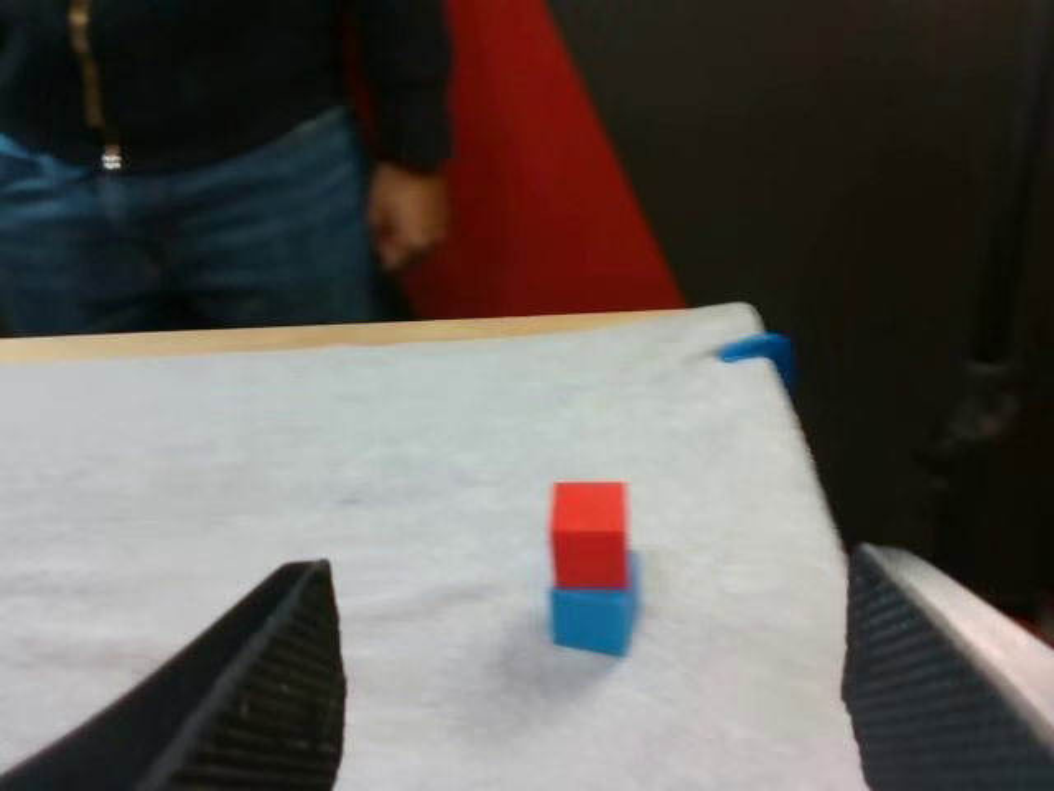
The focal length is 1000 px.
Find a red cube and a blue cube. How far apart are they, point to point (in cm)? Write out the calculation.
Red cube: pixel (587, 529), depth ≈ 49.3 cm
Blue cube: pixel (593, 613), depth ≈ 51.3 cm
Offset in the image plane ≈ 4.5 cm
Depth offset = 51.3 − 49.3 = 2.0 cm
Straight-line distance = √(offset in the image plane² + depth offset²) = √(4.5² + 2.0²) = 4.9 cm
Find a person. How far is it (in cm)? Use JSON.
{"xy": [183, 167], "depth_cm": 90.7}
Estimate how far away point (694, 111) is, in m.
1.215
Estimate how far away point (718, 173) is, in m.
1.254
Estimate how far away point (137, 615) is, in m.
0.564
